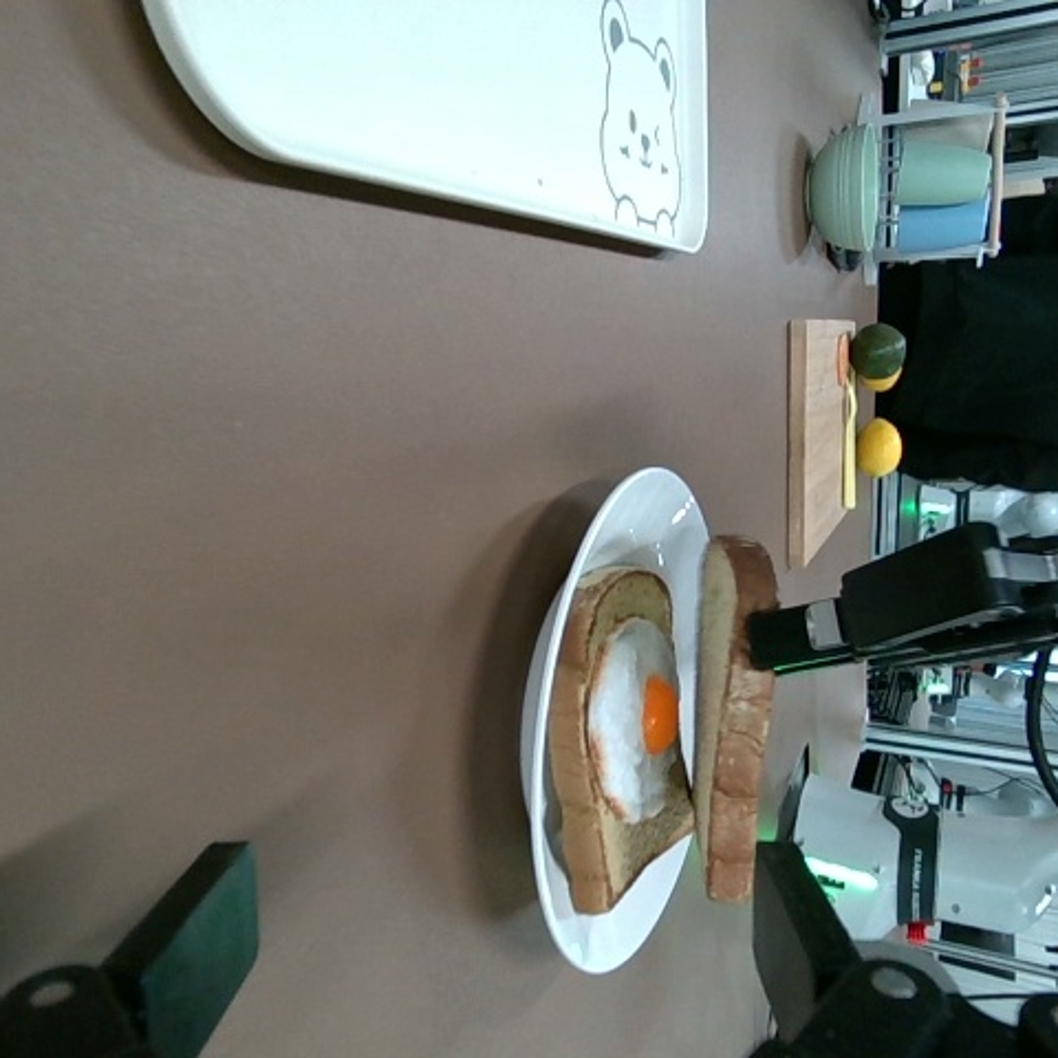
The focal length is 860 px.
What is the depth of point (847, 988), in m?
0.104
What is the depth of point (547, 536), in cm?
36.5
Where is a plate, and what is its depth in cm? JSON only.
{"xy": [649, 527], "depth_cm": 40.0}
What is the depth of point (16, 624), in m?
0.162
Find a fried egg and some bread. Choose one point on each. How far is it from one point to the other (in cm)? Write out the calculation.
Fried egg: pixel (633, 704), depth ≈ 36.5 cm
Bread: pixel (737, 578), depth ≈ 36.6 cm
Gap across the image ≈ 7.0 cm
Depth gap = 36.6 − 36.5 = 0.1 cm
Straight-line distance = √(gap across the image² + depth gap²) = √(7.0² + 0.1²) = 7.0 cm
